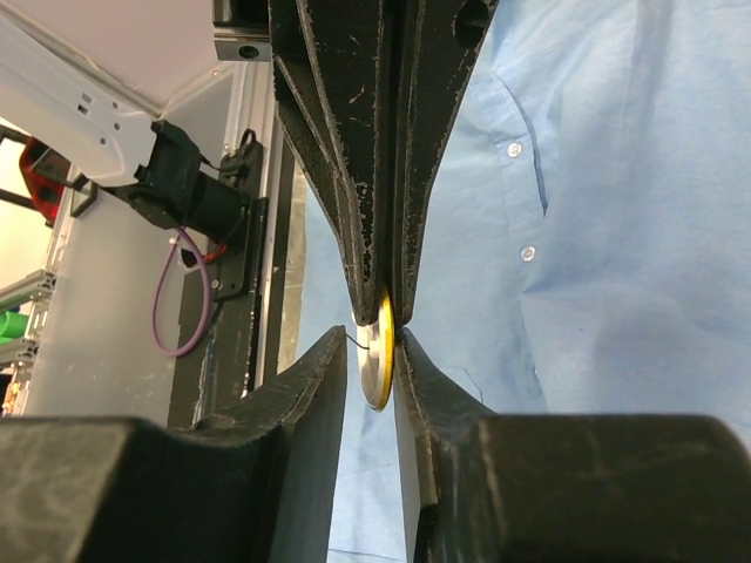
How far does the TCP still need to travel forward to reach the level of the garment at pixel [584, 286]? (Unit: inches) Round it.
4 inches
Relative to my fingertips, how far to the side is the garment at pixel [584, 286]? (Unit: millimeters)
130 millimeters right
